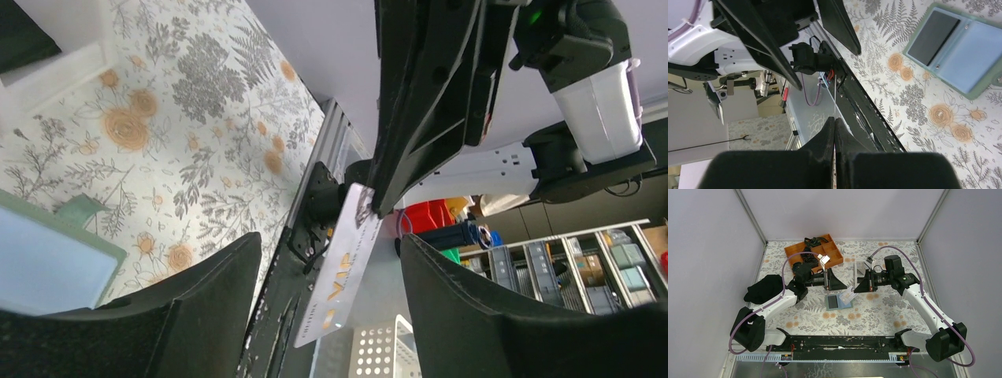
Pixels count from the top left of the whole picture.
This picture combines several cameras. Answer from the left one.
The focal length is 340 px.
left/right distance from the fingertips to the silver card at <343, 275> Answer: Right: 6mm.
